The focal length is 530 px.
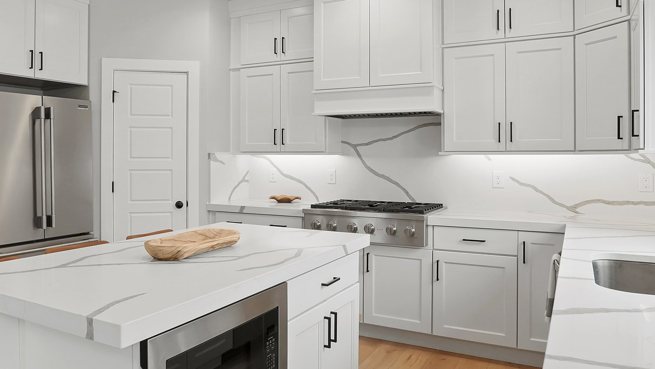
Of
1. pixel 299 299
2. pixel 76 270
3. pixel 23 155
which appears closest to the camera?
pixel 76 270

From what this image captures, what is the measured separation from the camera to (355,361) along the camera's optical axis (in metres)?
2.67

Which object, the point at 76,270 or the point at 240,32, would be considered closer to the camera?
the point at 76,270

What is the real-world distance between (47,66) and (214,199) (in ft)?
5.46

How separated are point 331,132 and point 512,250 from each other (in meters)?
1.62

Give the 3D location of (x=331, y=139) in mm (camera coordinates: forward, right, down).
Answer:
(4328, 18, -373)

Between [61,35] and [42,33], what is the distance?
15 centimetres

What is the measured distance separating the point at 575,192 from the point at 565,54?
0.92 metres

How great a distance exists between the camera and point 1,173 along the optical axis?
326 cm

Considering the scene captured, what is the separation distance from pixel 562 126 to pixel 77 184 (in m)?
3.36

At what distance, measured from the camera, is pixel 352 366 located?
2.63 metres

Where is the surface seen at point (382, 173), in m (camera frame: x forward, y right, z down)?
(4.34, 0.42, -0.09)

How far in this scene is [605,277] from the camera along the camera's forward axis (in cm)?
229

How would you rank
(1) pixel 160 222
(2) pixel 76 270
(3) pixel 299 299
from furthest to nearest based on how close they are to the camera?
(1) pixel 160 222
(3) pixel 299 299
(2) pixel 76 270

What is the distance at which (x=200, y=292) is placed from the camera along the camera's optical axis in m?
1.47

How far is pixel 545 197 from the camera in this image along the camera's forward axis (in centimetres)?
389

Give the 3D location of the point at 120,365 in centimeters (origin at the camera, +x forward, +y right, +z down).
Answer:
(128, -52, 45)

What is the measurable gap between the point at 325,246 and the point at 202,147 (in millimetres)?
2293

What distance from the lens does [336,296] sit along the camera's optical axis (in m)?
2.37

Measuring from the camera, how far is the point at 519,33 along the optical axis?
3.65 meters

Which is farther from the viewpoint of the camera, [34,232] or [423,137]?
[423,137]

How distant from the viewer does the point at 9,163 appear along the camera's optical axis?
3.30m

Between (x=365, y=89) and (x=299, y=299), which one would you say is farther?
(x=365, y=89)
